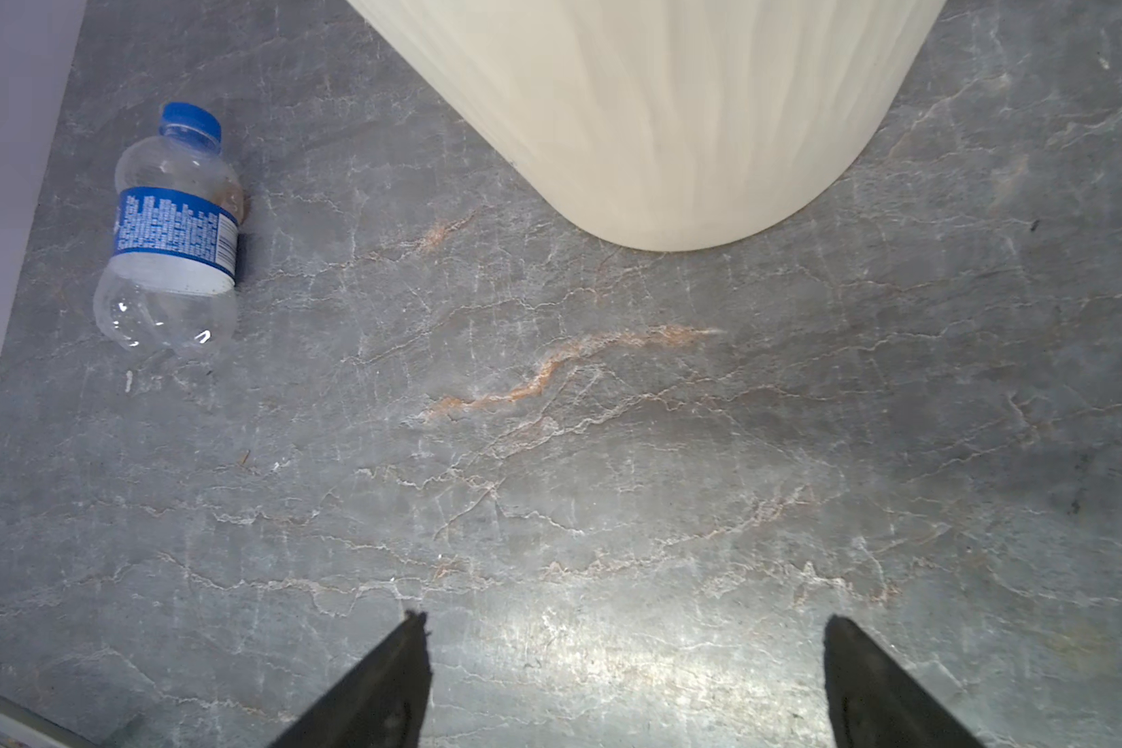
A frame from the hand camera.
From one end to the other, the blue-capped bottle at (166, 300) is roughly 16.1 cm.
